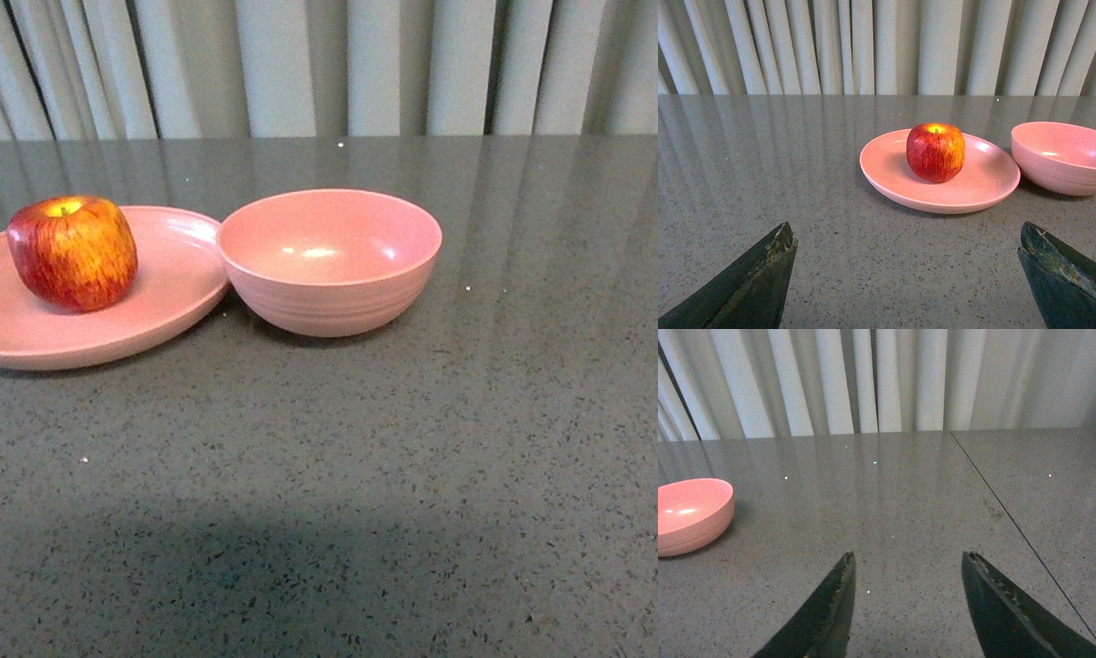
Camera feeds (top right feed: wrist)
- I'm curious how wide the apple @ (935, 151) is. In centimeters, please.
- 6.5 cm
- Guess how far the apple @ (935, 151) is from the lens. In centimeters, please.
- 29.6 cm
